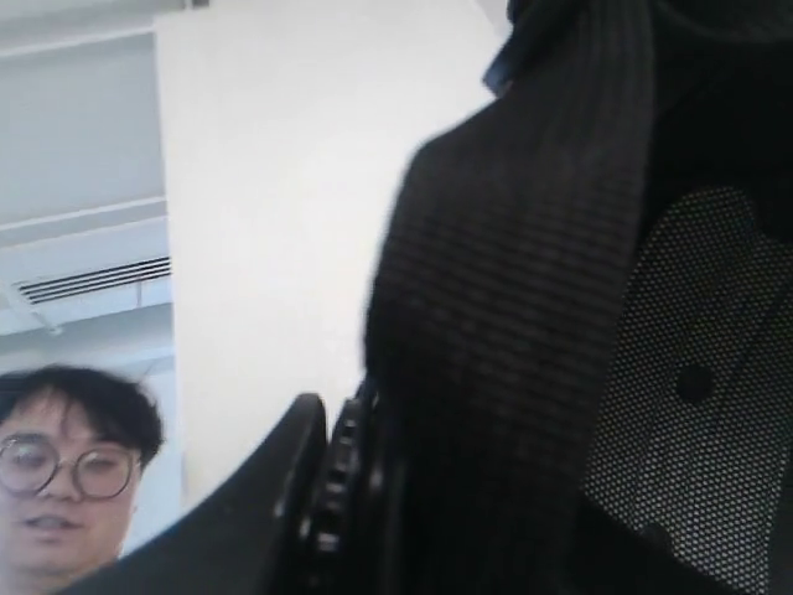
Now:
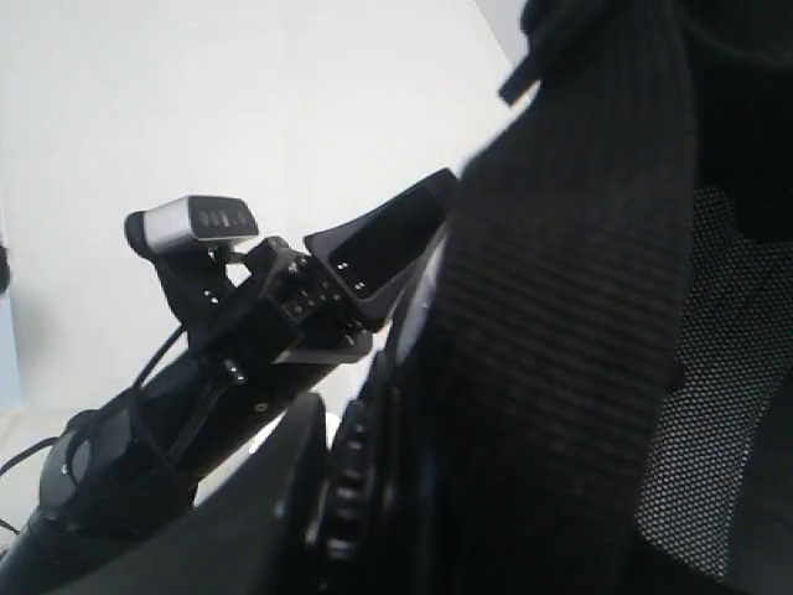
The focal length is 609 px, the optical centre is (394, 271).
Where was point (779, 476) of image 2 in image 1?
out of view
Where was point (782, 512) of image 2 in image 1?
out of view
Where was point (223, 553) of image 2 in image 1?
on the gripper
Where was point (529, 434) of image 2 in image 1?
on the gripper
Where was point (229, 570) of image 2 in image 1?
on the gripper
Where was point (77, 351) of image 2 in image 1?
hidden
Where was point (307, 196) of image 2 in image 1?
hidden
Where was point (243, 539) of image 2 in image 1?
on the gripper
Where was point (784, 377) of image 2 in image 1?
out of view
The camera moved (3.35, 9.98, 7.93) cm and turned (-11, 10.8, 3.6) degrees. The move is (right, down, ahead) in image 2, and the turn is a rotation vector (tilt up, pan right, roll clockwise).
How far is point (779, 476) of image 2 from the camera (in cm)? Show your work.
Same point in image 1: out of view, so can't triangulate
Depth ≈ 18.6 cm
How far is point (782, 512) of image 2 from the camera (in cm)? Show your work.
Same point in image 1: out of view, so can't triangulate
Depth ≈ 18.3 cm
